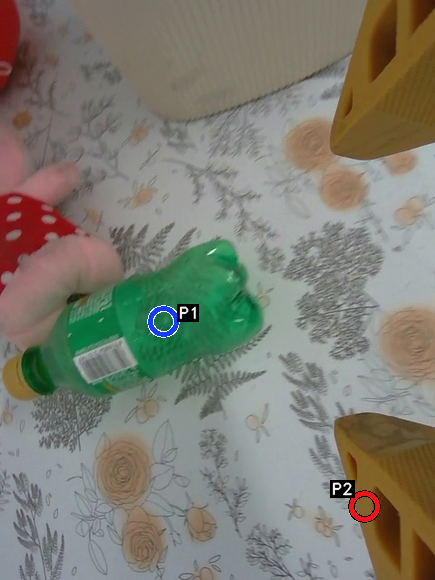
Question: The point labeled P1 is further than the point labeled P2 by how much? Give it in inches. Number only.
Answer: 4.4

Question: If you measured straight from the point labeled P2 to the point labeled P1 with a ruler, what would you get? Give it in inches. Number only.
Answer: 5.1

